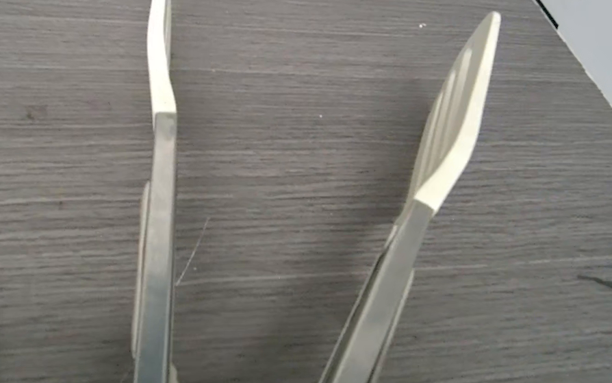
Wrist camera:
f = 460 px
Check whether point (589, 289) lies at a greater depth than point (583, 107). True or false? false
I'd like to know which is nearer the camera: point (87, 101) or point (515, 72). point (87, 101)
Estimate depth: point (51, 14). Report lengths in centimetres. Roughly 19.8 cm from the viewpoint.
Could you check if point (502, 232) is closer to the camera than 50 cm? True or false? true
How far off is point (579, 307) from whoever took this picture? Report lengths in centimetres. It's about 20.9 cm away.
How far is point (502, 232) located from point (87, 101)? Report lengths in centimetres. Just about 18.4 cm.
